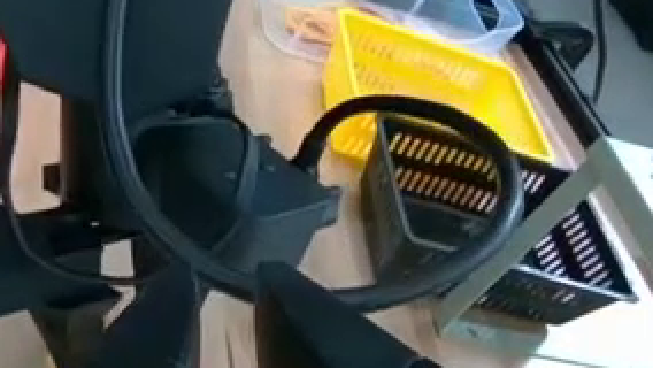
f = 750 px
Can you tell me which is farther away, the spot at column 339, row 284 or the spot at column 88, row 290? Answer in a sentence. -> The spot at column 339, row 284 is further away.
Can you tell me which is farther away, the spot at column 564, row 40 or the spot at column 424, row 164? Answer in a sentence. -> The spot at column 564, row 40 is further away.
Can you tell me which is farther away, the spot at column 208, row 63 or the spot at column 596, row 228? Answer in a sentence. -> The spot at column 596, row 228 is further away.
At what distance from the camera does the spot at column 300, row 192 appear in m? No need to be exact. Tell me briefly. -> Looks like 0.26m.
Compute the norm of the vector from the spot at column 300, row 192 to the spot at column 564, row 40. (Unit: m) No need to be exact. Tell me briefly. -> 0.61m
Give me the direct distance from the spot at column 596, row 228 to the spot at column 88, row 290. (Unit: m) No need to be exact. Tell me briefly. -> About 0.36m, straight-line.
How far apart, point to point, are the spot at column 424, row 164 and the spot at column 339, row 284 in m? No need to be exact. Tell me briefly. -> Looks like 0.12m.
